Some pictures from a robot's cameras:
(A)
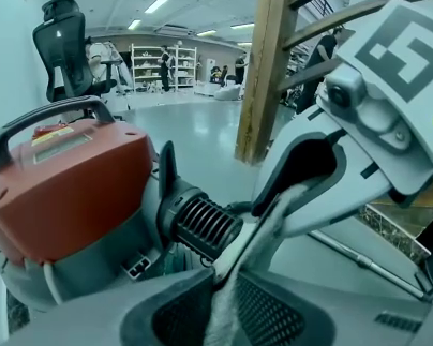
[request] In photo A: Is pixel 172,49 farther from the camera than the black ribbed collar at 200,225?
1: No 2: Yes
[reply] 2: Yes
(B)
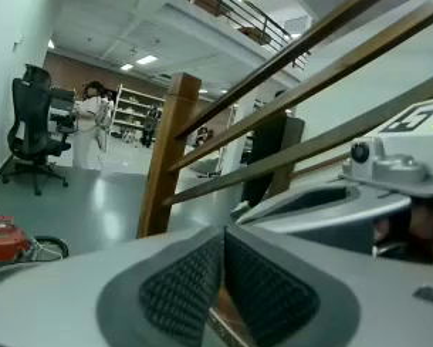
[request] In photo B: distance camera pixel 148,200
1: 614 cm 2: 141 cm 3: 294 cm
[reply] 2: 141 cm
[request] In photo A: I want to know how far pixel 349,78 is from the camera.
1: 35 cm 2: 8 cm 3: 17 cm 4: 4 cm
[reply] 2: 8 cm
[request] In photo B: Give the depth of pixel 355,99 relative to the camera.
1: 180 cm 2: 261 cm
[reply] 1: 180 cm
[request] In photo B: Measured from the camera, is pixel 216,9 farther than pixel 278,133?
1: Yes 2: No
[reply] 1: Yes
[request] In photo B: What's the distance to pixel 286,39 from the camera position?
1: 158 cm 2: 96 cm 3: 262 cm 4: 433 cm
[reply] 4: 433 cm
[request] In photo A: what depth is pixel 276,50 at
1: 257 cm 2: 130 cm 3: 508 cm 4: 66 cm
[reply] 4: 66 cm
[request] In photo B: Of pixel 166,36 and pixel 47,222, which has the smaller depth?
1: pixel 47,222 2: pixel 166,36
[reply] 1: pixel 47,222
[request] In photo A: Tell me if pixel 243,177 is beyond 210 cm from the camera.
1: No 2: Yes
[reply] 1: No
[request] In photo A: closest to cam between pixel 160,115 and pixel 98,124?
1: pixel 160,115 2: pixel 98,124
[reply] 2: pixel 98,124
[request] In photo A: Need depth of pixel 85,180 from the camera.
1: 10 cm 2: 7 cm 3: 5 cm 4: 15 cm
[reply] 1: 10 cm
